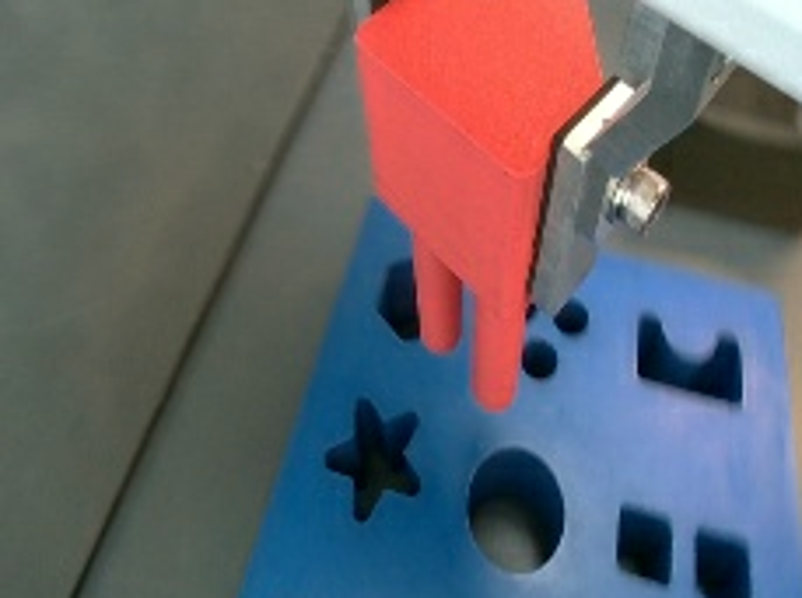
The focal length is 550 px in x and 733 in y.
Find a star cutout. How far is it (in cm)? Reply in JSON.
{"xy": [376, 459], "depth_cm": 30.3}
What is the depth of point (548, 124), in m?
0.12
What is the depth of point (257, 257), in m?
0.37
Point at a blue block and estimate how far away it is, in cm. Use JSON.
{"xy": [646, 442], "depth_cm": 25.4}
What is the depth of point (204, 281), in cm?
34.9
